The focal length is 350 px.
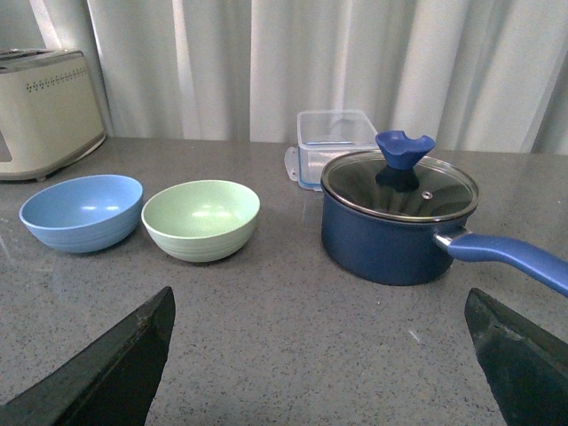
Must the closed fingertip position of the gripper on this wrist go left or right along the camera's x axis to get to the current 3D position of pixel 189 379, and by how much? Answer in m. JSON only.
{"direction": "left", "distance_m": 0.085}

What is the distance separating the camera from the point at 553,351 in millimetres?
73

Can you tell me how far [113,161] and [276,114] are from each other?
1.116ft

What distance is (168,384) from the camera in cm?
28.1

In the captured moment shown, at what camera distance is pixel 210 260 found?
0.393 metres

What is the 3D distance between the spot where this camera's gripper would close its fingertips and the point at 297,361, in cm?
22.3

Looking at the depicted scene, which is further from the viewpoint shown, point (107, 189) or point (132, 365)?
point (107, 189)

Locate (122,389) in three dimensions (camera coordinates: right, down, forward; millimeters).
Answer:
(-34, 36, 73)

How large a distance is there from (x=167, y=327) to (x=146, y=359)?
0.041ft

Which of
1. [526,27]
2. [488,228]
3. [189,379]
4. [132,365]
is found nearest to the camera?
[132,365]

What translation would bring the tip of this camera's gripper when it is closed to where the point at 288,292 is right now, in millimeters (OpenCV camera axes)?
(-3, 57, 272)

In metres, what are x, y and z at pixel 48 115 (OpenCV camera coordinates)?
(-0.400, -0.172, 0.593)

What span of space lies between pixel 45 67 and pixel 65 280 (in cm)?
40.6

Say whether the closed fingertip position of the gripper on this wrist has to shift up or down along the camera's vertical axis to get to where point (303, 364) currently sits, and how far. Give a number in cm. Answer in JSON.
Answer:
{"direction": "down", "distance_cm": 10.1}

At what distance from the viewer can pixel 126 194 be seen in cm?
48.2

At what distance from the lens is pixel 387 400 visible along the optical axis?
269 mm

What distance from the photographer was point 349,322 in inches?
13.24

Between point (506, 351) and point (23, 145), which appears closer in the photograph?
point (506, 351)

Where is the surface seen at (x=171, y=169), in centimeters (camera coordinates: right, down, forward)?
(-20.9, -9.0, 65.6)

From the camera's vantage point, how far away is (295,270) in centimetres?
40.4

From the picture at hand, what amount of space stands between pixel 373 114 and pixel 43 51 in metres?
0.662

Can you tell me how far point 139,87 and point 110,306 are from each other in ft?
1.796

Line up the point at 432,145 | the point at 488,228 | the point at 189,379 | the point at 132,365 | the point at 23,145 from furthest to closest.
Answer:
the point at 23,145
the point at 488,228
the point at 432,145
the point at 189,379
the point at 132,365

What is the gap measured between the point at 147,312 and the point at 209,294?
0.294m

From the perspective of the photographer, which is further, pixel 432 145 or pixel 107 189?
pixel 107 189

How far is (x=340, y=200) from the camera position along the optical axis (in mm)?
361

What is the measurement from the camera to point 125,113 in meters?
0.772
